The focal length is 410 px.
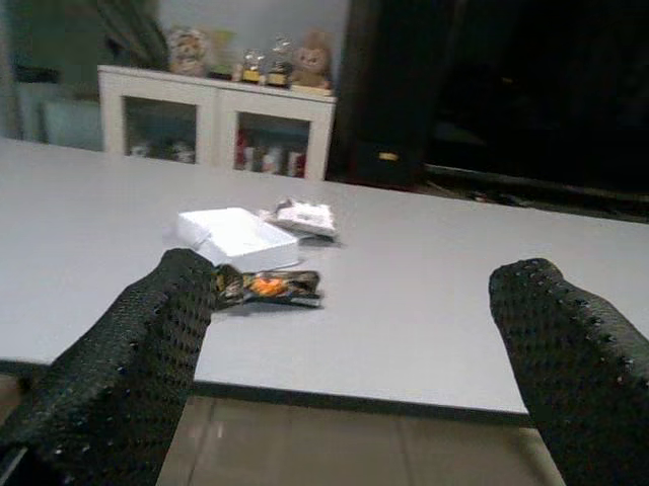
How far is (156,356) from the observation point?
0.225 feet

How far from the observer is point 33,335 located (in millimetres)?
323

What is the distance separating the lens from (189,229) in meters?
0.518

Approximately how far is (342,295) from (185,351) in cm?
38.3

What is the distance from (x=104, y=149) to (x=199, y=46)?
475 mm

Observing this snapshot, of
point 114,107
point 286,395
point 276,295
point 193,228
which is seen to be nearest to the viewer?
point 286,395

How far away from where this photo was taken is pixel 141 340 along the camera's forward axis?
0.210 ft

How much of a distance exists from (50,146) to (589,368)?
1.091 meters

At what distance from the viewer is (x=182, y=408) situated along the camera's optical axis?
3.19 inches

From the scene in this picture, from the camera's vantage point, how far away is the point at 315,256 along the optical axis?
0.549 metres

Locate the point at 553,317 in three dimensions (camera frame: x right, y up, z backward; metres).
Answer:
(0.044, -0.015, -0.078)

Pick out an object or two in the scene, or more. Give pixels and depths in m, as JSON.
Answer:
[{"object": "dark snack wrapper", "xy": [269, 288], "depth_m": 0.395}, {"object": "white box", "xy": [234, 234], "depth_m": 0.576}]

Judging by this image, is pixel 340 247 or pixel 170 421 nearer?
pixel 170 421

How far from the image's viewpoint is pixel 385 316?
42.7cm

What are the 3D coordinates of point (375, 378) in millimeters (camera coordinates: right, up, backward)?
(43, -112, -335)

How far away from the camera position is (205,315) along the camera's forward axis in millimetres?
93

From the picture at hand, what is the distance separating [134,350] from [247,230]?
0.526m

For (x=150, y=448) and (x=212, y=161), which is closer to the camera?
(x=150, y=448)
